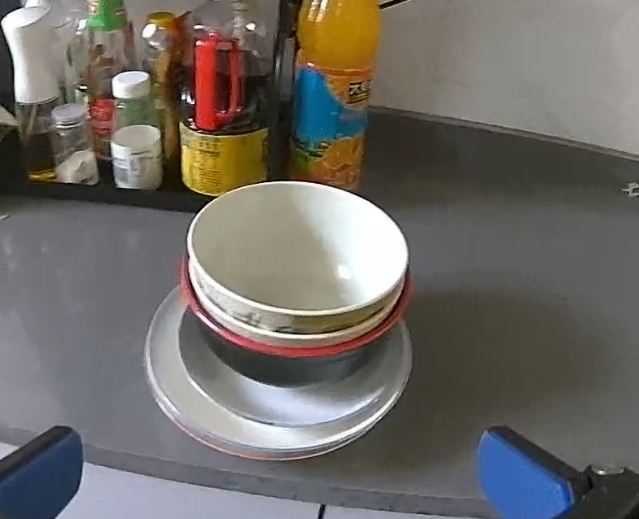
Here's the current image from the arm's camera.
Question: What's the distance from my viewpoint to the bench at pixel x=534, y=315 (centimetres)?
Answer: About 59.2 cm

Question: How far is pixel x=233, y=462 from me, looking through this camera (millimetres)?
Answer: About 443 mm

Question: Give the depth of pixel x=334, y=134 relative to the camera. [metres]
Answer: About 0.630 m

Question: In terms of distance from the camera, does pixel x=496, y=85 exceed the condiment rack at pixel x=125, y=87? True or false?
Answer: True

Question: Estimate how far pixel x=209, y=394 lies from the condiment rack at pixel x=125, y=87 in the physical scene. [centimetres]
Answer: About 35.2 cm

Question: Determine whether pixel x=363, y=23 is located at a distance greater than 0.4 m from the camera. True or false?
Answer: True

